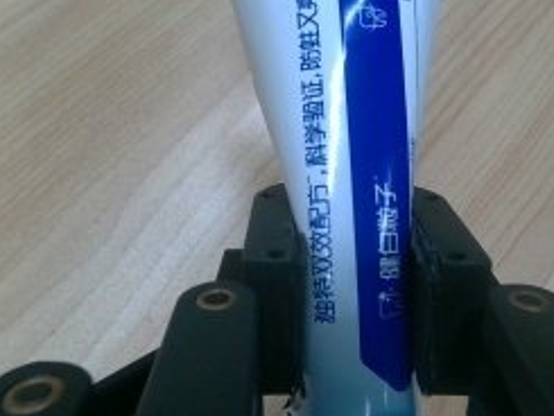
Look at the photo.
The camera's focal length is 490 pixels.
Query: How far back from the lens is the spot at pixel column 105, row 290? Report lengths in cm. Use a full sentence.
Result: The estimated depth of the spot at pixel column 105, row 290 from the camera is 17.4 cm.
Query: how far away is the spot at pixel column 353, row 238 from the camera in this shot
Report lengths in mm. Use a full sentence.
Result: From the viewpoint of this photo, the spot at pixel column 353, row 238 is 89 mm away.
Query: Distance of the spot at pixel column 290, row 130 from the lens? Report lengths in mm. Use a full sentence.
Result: Looking through the camera, the spot at pixel column 290, row 130 is about 91 mm away.
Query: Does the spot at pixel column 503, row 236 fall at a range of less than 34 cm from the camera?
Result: yep
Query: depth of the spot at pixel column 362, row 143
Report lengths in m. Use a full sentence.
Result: The estimated depth of the spot at pixel column 362, row 143 from the camera is 0.088 m.
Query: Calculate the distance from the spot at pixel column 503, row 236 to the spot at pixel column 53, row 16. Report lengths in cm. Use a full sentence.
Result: The Euclidean distance from the spot at pixel column 503, row 236 to the spot at pixel column 53, row 16 measures 19.3 cm.
